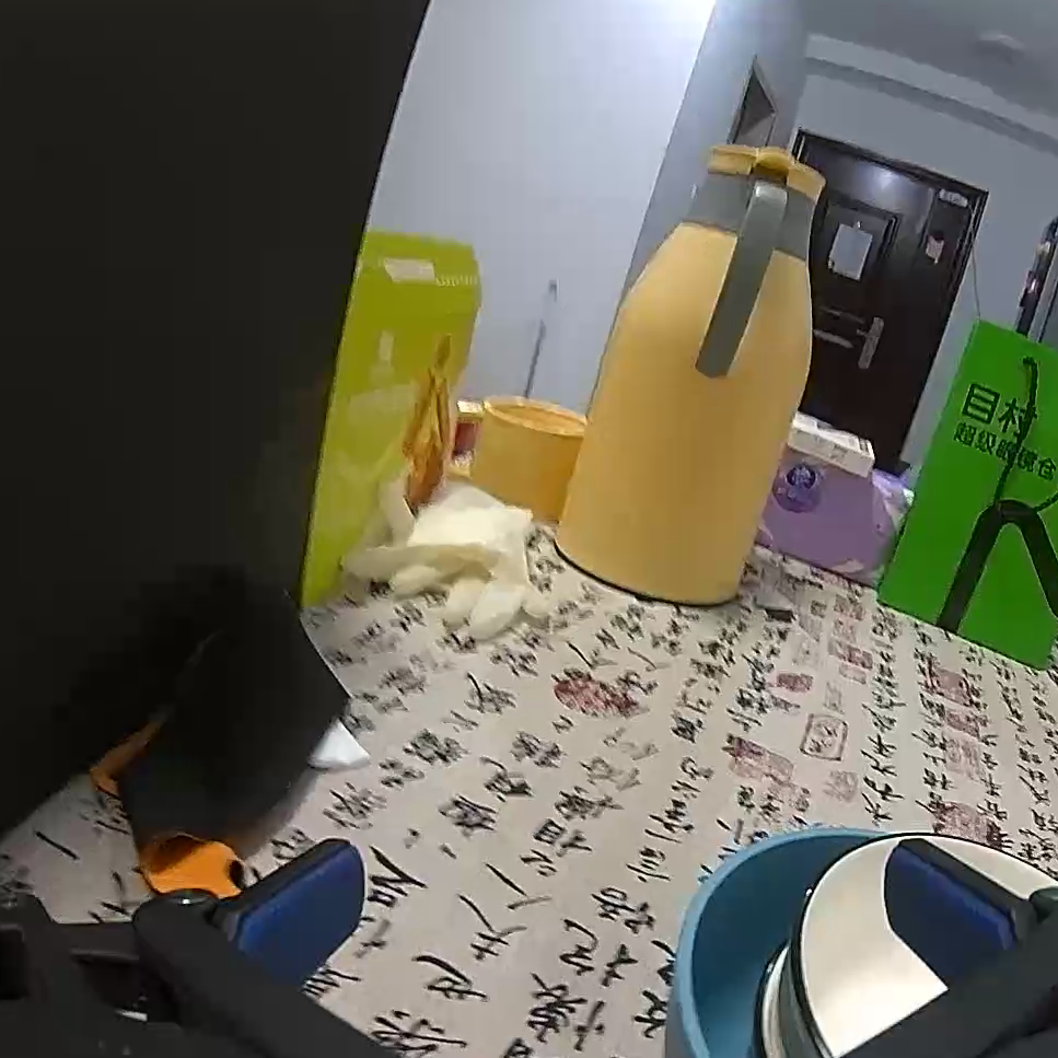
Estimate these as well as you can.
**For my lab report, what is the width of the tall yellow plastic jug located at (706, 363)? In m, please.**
approximately 0.136m

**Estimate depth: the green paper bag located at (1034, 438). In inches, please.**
approximately 25.0in

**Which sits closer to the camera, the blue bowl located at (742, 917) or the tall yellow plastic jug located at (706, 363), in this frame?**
the blue bowl

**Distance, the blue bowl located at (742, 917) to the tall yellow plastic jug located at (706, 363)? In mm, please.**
approximately 364mm

